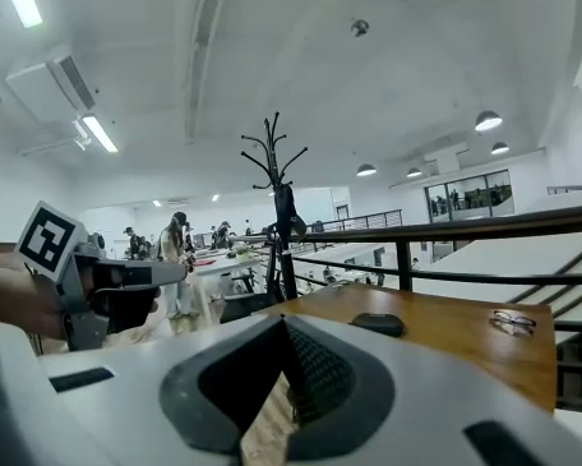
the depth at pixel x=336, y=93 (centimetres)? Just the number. 321
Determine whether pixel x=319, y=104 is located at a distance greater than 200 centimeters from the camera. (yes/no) Yes
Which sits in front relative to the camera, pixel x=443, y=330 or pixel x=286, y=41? pixel x=443, y=330
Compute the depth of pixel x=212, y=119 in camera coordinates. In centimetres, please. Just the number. 342
